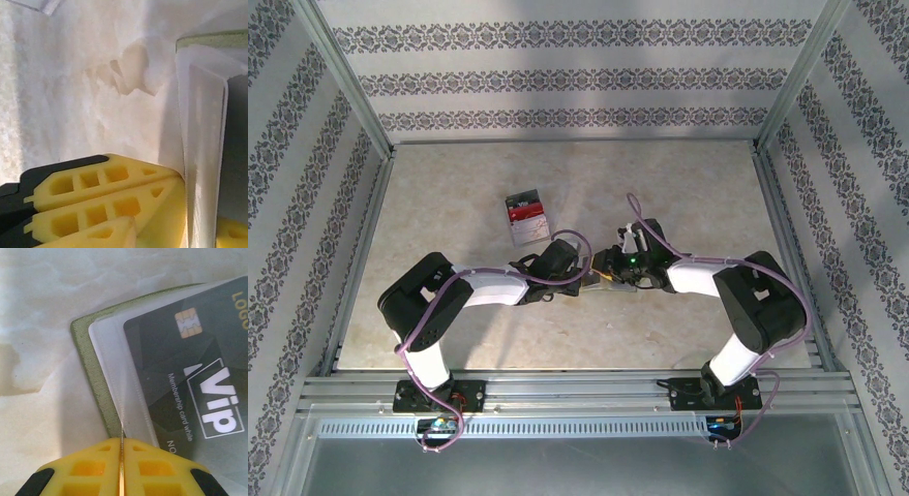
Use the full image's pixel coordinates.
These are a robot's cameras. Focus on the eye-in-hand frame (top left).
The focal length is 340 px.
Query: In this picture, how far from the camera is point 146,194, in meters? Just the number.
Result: 0.134
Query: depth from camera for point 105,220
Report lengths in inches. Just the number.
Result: 5.1
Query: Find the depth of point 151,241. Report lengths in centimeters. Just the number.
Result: 12.1
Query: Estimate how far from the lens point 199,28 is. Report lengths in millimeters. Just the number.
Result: 129
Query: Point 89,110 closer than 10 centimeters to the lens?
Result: nope
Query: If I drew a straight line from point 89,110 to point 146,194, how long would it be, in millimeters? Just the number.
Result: 113
